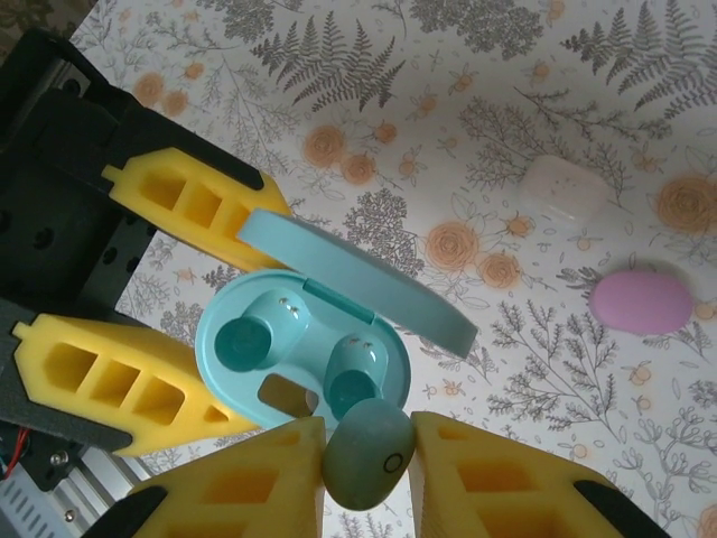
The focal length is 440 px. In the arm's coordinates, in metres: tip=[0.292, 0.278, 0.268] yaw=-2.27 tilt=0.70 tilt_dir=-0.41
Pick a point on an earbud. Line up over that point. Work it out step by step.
Earbud: at (370, 462)
Spot straight below the gripper: (367, 435)
Offset right in the image ≈ 0.004 m
Offset up in the image ≈ -0.003 m
Image right, in the arm's axes = (cos(yaw), sin(yaw)) = (cos(-2.27), sin(-2.27)) = (-0.644, -0.765)
Image up, in the arm's axes = (-sin(yaw), cos(yaw)) = (0.765, -0.644)
Move = offset right * image right + offset up * image up = 0.004 * (-0.644, -0.765) + (-0.003) * (0.765, -0.644) = (-0.005, -0.001) m
Target = tip + move = (0.292, 0.278) + (-0.005, -0.001) = (0.287, 0.277) m
Length of the move = sqrt((-0.005)^2 + (-0.001)^2) = 0.005 m
Lined up before the move (within 0.02 m)? 0.005 < 0.02, so yes
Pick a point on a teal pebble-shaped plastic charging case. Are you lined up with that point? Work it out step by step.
Teal pebble-shaped plastic charging case: at (297, 348)
Spot straight below the gripper: (367, 435)
Offset right in the image ≈ -0.022 m
Offset up in the image ≈ 0.020 m
Image right, in the arm's axes = (cos(yaw), sin(yaw)) = (cos(-2.27), sin(-2.27)) = (-0.644, -0.765)
Image up, in the arm's axes = (-sin(yaw), cos(yaw)) = (0.765, -0.644)
Move = offset right * image right + offset up * image up = -0.022 * (-0.644, -0.765) + 0.020 * (0.765, -0.644) = (0.029, 0.004) m
Target = tip + move = (0.292, 0.278) + (0.029, 0.004) = (0.321, 0.282) m
Length of the move = sqrt(0.029^2 + 0.004^2) = 0.029 m
Lined up (within 0.02 m)? 0.029 >= 0.02, so no
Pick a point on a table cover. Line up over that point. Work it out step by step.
Table cover: at (538, 67)
Spot straight below the gripper: (367, 435)
Offset right in the image ≈ 0.096 m
Offset up in the image ≈ 0.256 m
Image right, in the arm's axes = (cos(yaw), sin(yaw)) = (cos(-2.27), sin(-2.27)) = (-0.644, -0.765)
Image up, in the arm's axes = (-sin(yaw), cos(yaw)) = (0.765, -0.644)
Move = offset right * image right + offset up * image up = 0.096 * (-0.644, -0.765) + 0.256 * (0.765, -0.644) = (0.134, -0.238) m
Target = tip + move = (0.292, 0.278) + (0.134, -0.238) = (0.426, 0.040) m
Length of the move = sqrt(0.134^2 + (-0.238)^2) = 0.273 m
Lined up before the move (within 0.02 m)? 0.273 >= 0.02, so no
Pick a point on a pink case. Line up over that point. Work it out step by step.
Pink case: at (641, 300)
Spot straight below the gripper: (367, 435)
Offset right in the image ≈ 0.136 m
Offset up in the image ≈ 0.054 m
Image right, in the arm's axes = (cos(yaw), sin(yaw)) = (cos(-2.27), sin(-2.27)) = (-0.644, -0.765)
Image up, in the arm's axes = (-sin(yaw), cos(yaw)) = (0.765, -0.644)
Move = offset right * image right + offset up * image up = 0.136 * (-0.644, -0.765) + 0.054 * (0.765, -0.644) = (-0.046, -0.139) m
Target = tip + move = (0.292, 0.278) + (-0.046, -0.139) = (0.246, 0.139) m
Length of the move = sqrt((-0.046)^2 + (-0.139)^2) = 0.146 m
Lined up before the move (within 0.02 m)? 0.146 >= 0.02, so no
